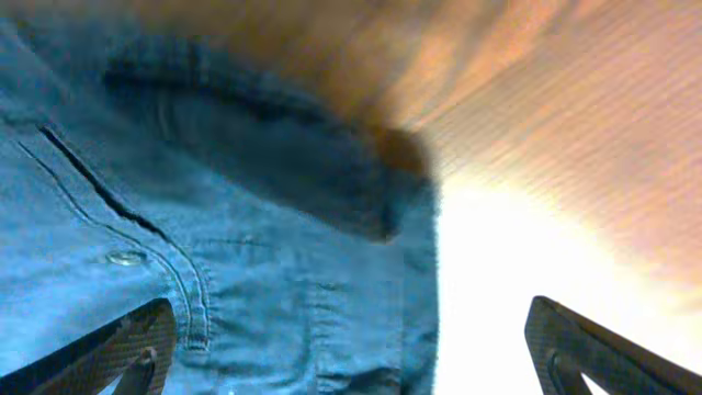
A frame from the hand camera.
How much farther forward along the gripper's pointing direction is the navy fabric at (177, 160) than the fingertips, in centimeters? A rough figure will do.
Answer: 10 cm
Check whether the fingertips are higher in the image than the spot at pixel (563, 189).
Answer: no
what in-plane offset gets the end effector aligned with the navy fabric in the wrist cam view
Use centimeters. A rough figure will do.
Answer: 9 cm left; 1 cm up
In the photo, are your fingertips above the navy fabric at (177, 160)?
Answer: no
